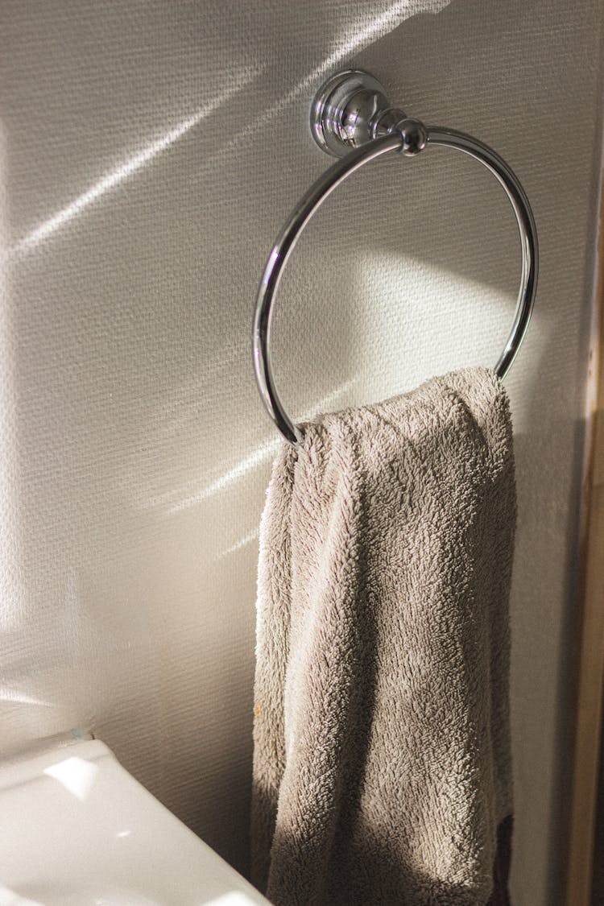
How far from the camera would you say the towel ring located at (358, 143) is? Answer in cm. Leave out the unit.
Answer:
64.8
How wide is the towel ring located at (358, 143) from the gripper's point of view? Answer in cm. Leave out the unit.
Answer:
15.5
